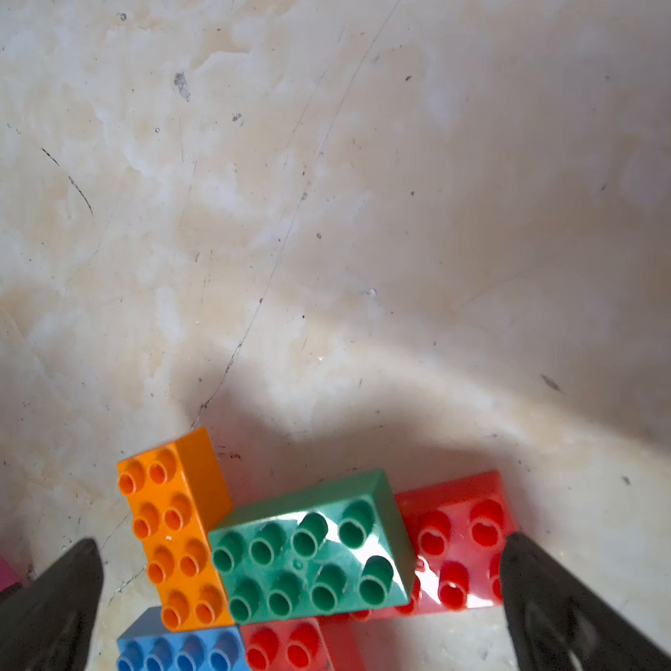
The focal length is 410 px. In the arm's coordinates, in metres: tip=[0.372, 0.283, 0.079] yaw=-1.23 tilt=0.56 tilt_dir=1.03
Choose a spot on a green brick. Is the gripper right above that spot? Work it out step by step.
Green brick: at (312, 551)
Spot straight below the gripper: (335, 507)
Gap right in the image ~ -0.007 m
Gap up in the image ~ -0.013 m
Image right, in the arm's axes = (cos(yaw), sin(yaw)) = (cos(-1.23), sin(-1.23)) = (0.334, -0.942)
Image up, in the arm's axes = (-sin(yaw), cos(yaw)) = (0.942, 0.334)
Move = gap right * image right + gap up * image up = -0.007 * (0.334, -0.942) + (-0.013) * (0.942, 0.334) = (-0.015, 0.002) m
New position = tip + move = (0.372, 0.283) + (-0.015, 0.002) = (0.357, 0.285) m
Distance to move = sqrt((-0.015)**2 + 0.002**2) = 0.015 m
Lined up (within 0.02 m)? 0.015 < 0.02, so yes
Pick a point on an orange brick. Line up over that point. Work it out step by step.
Orange brick: at (174, 490)
Spot straight below the gripper: (335, 507)
Gap right in the image ~ -0.061 m
Gap up in the image ~ -0.005 m (measured parallel to the ground, though from here the point appears above the landing spot)
Image right, in the arm's axes = (cos(yaw), sin(yaw)) = (cos(-1.23), sin(-1.23)) = (0.334, -0.942)
Image up, in the arm's axes = (-sin(yaw), cos(yaw)) = (0.942, 0.334)
Move = gap right * image right + gap up * image up = -0.061 * (0.334, -0.942) + (-0.005) * (0.942, 0.334) = (-0.025, 0.056) m
New position = tip + move = (0.372, 0.283) + (-0.025, 0.056) = (0.347, 0.339) m
Distance to move = sqrt((-0.025)**2 + 0.056**2) = 0.061 m
Lined up already (within 0.02 m)? 0.061 >= 0.02, so no
